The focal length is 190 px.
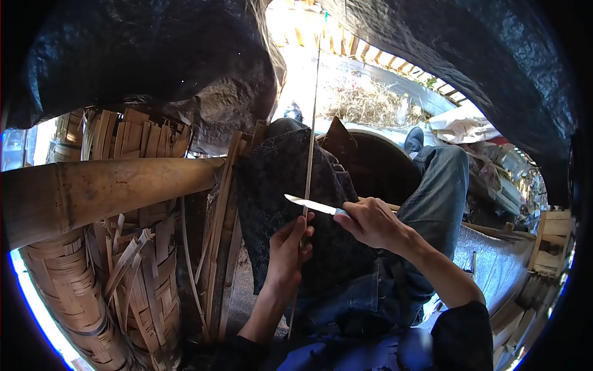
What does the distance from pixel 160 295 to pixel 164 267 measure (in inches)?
3.37

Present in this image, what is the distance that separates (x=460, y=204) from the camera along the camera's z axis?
30.8 centimetres

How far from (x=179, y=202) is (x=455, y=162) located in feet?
2.516

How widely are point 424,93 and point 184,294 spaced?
5.063 ft

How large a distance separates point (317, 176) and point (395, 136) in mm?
753

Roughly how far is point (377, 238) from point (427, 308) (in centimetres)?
47.9

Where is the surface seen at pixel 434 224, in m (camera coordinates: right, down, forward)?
(0.306, 0.101, 0.316)

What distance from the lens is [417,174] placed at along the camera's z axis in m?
0.579

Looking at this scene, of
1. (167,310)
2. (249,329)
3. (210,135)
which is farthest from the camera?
(210,135)

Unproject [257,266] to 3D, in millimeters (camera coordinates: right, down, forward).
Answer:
(-75, 189, 368)

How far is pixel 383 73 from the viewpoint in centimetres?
86.1

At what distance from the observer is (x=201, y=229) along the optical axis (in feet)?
1.743

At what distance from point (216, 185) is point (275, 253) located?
0.831 ft

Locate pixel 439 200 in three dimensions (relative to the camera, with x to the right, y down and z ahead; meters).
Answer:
(0.335, 0.052, 0.335)

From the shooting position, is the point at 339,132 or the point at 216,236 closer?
the point at 216,236

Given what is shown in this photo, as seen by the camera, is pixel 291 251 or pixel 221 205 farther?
pixel 221 205

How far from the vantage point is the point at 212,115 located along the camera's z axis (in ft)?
2.106

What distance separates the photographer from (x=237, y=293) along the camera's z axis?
1.668ft

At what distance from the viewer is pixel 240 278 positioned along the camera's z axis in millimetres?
504

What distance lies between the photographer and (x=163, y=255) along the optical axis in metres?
0.377

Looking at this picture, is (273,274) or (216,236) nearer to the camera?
(273,274)

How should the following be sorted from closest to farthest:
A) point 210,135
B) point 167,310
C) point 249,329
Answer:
point 249,329 < point 167,310 < point 210,135

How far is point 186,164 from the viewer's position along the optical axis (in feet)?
1.081
